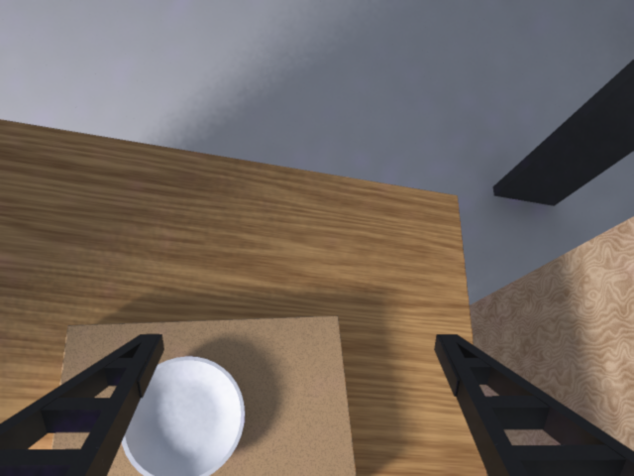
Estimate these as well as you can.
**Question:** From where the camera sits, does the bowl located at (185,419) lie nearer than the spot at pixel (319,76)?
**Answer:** yes

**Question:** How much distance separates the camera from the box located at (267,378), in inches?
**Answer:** 14.8 in

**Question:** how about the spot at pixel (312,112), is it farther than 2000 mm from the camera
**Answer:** no

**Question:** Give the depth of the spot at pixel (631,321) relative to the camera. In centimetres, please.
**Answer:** 57.6 cm

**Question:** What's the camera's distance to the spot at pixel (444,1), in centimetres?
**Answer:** 209.0 cm

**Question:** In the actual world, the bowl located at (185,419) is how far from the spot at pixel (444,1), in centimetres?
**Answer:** 225.0 cm

